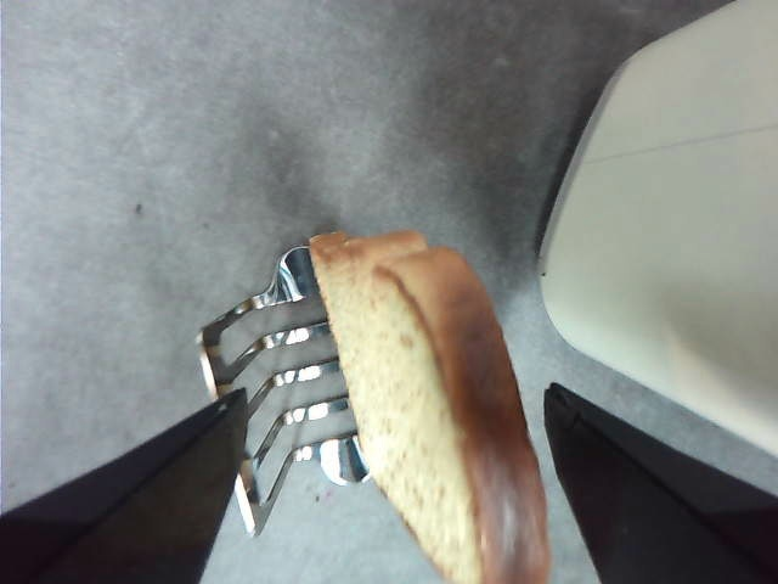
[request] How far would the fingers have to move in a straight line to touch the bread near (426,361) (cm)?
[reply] 1.2 cm
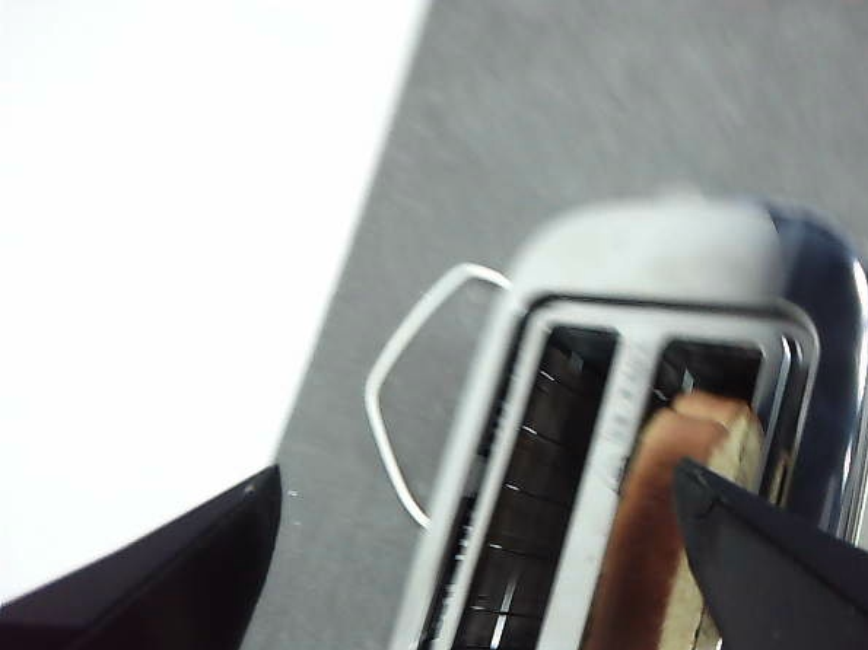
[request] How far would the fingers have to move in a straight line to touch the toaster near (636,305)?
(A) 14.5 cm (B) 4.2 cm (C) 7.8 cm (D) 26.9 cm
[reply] A
